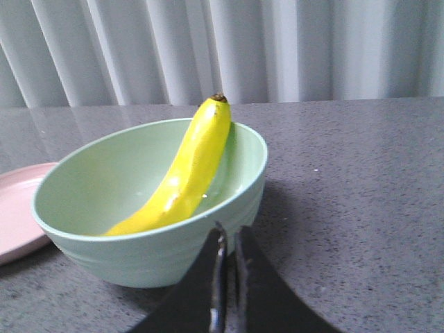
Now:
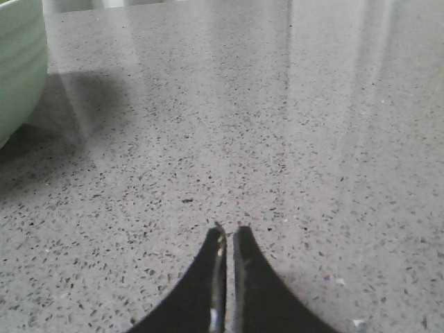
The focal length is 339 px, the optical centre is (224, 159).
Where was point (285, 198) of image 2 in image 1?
out of view
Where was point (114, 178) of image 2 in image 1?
hidden
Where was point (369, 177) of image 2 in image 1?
out of view
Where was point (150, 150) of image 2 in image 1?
[337, 296]
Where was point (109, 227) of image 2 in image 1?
out of view
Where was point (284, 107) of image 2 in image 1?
out of view
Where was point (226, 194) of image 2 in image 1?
out of view
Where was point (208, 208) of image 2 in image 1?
out of view
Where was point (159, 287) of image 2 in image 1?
out of view
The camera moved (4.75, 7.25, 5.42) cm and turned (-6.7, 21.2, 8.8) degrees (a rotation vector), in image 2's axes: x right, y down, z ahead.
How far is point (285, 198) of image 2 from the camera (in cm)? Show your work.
In image 1: out of view, so can't triangulate
Estimated depth ≈ 18.7 cm
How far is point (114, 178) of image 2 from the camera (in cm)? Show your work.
In image 1: hidden, so can't triangulate
Estimated depth ≈ 21.2 cm
